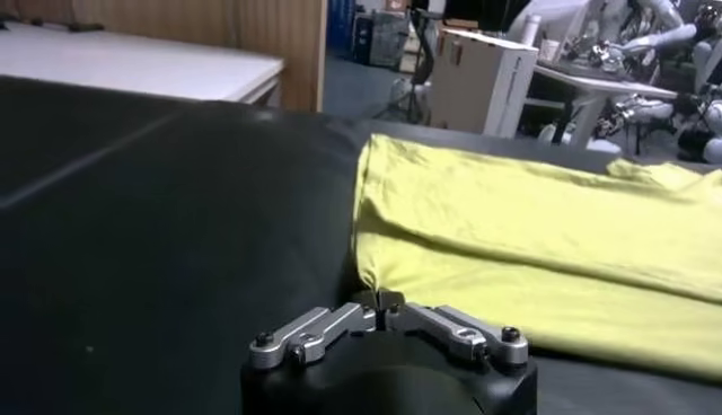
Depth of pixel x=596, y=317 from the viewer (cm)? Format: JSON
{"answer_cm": 24}

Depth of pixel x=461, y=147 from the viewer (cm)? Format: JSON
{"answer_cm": 52}

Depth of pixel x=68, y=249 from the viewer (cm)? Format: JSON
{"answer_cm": 24}

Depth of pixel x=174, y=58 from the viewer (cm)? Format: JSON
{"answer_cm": 87}

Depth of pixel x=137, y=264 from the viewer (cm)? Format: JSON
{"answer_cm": 24}

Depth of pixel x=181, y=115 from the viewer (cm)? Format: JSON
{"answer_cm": 50}

